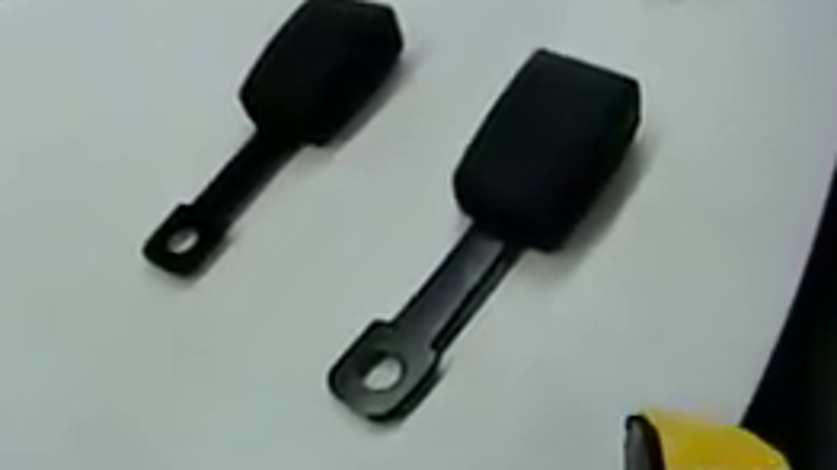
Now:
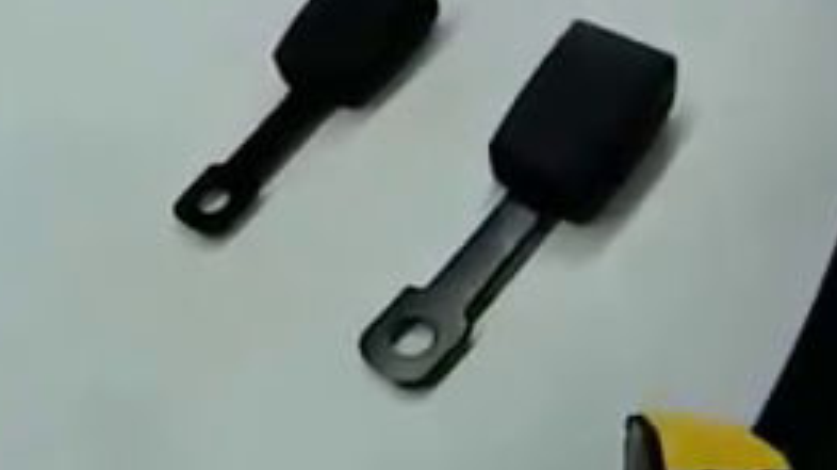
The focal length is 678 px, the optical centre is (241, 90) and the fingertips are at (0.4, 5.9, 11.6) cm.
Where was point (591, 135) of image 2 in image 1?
[554, 162]
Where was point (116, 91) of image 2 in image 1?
[85, 133]
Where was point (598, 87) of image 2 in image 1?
[562, 115]
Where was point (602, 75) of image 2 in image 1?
[564, 102]
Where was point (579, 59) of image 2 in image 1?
[541, 88]
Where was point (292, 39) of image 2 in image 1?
[257, 78]
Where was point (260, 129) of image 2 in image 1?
[227, 169]
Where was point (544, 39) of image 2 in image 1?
[506, 70]
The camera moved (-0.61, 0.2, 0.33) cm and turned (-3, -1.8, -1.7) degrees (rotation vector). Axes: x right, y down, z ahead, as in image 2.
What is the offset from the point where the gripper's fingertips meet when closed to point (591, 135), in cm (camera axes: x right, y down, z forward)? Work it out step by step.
In image 1: (554, 162)
Lens distortion: too large to triangulate
Depth ≈ 21.2 cm
Right of the camera ≈ 12.0 cm
Down from the camera ≈ 1.5 cm
Offset = (right, down, depth) - fingertips = (12.0, 1.5, 21.2) - (0.4, 5.9, 11.6) = (11.6, -4.4, 9.6) cm
Between the fingers? no
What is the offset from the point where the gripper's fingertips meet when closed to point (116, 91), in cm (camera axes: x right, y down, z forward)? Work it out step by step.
In image 1: (85, 133)
Lens distortion: small
Corrected for the turn = (85, 133) rotated by (3, 1.8, 1.7) degrees = (107, 93)
Parallax in x = 107 - 116 = -9 px, too small to triangulate
Depth ≈ 36.0 cm
Right of the camera = (x - centre x) · depth / focal length = (116 - 241) · 36.0 / 678 = -6.6 cm
Down from the camera = (y - centre y) · depth / focal length = (91 - 90) · 36.0 / 678 = 0.1 cm
Offset = (right, down, depth) - fingertips = (-6.6, 0.1, 36.0) - (0.4, 5.9, 11.6) = (-7.0, -5.8, 24.4) cm
Between the fingers? no
